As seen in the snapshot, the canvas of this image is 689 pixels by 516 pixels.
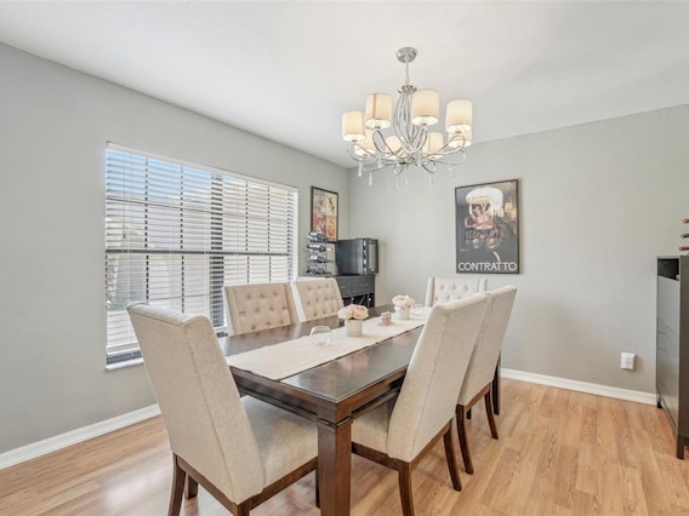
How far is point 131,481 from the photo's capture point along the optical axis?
1.92 m

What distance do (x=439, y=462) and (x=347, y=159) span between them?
3375 millimetres

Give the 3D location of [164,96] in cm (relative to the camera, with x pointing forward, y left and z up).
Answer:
(272, 138, 124)

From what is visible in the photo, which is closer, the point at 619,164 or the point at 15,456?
the point at 15,456

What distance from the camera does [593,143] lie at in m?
3.03

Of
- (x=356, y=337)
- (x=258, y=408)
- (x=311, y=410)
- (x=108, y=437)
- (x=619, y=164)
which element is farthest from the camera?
(x=619, y=164)

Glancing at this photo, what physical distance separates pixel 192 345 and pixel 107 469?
163 cm

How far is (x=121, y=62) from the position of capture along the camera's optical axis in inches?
88.9

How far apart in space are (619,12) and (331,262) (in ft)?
11.0

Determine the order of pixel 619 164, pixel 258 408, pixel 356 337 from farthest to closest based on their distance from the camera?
pixel 619 164 > pixel 356 337 > pixel 258 408

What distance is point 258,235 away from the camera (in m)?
3.66

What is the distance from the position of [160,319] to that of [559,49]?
2498 millimetres

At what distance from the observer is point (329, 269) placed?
4424 mm

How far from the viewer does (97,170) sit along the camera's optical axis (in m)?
2.47

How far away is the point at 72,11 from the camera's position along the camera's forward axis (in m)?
1.81

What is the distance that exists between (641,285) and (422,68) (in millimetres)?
2536

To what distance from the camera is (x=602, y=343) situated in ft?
9.86

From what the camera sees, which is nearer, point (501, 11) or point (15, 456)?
point (501, 11)

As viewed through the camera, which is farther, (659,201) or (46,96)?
(659,201)

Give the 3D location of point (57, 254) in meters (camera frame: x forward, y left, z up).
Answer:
(2.30, 1.83, 0.02)

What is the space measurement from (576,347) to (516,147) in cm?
200

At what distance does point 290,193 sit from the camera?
3.98m

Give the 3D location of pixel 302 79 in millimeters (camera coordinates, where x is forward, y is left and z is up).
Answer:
(2402, 283, 1230)
